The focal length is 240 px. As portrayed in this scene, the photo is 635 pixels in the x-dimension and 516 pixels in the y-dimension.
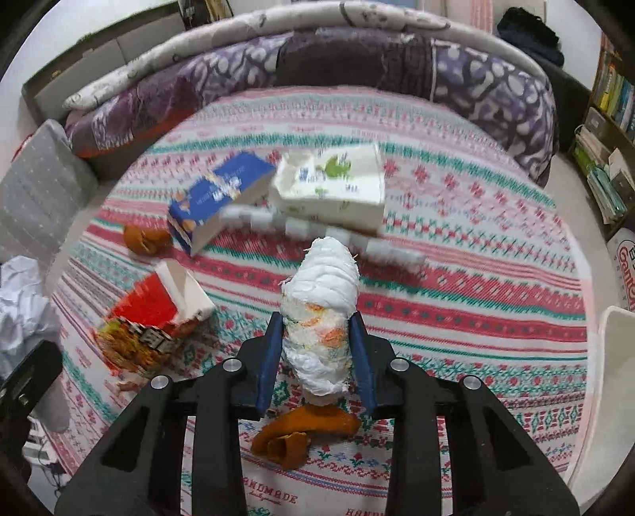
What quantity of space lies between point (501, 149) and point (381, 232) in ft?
0.79

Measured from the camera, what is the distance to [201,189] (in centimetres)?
19.8

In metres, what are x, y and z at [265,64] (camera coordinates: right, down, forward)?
(-0.094, -0.351, 0.331)

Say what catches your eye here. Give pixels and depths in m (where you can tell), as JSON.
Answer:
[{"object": "blue biscuit box", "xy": [218, 198], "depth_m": 0.189}, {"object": "white foam strip", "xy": [392, 254], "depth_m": 0.150}, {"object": "orange peel", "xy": [301, 432], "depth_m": 0.098}, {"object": "white bin", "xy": [614, 357]}, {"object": "torn red snack carton", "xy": [158, 313], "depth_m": 0.126}, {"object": "white tissue pack", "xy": [333, 186], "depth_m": 0.165}]

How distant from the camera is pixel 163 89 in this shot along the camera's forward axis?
0.39 meters

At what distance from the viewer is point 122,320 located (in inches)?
4.27

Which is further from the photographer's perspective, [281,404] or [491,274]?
[491,274]

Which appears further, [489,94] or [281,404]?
[489,94]

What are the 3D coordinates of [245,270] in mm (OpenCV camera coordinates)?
(-53, 8, 173)

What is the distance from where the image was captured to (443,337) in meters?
0.13

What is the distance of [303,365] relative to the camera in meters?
0.10

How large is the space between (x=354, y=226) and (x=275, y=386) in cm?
11.3

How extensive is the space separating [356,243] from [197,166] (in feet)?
0.71

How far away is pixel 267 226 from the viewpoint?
0.18 meters

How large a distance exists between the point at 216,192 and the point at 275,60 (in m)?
0.32

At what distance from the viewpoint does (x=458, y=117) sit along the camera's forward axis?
0.887ft

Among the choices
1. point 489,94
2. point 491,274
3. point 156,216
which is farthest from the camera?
point 489,94

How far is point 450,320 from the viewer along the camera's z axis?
0.453 ft
